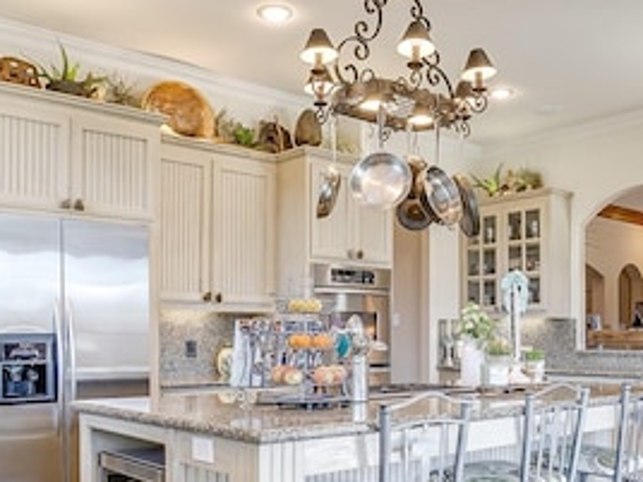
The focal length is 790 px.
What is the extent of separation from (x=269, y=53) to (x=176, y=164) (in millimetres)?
888

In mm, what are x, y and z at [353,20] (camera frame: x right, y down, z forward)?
(184, -1174, 4492)

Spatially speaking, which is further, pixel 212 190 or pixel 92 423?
pixel 212 190

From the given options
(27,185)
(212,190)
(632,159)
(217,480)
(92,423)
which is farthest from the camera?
(632,159)

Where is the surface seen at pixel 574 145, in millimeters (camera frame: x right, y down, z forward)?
(2111, -774, 6655)

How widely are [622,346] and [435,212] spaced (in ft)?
11.9

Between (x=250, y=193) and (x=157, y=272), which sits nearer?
(x=157, y=272)

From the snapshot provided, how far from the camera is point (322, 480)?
2.85m

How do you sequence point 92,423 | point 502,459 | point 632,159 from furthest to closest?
point 632,159 > point 502,459 > point 92,423

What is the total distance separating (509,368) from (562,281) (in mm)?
3002

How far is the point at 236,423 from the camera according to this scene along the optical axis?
219 cm

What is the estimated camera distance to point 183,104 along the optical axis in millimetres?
5268

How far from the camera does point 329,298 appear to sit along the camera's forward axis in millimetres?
5567

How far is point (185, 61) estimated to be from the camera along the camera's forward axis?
17.3ft

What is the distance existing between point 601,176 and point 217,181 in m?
3.17

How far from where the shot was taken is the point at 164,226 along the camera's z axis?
16.3ft

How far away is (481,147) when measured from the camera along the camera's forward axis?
23.8 ft

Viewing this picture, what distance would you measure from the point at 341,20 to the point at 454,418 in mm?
2680

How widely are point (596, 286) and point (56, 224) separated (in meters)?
8.20

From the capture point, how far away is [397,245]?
681cm

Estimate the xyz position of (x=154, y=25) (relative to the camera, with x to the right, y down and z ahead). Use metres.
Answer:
(-0.92, -1.17, 4.65)

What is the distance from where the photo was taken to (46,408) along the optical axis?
13.1ft

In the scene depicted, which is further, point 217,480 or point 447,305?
point 447,305
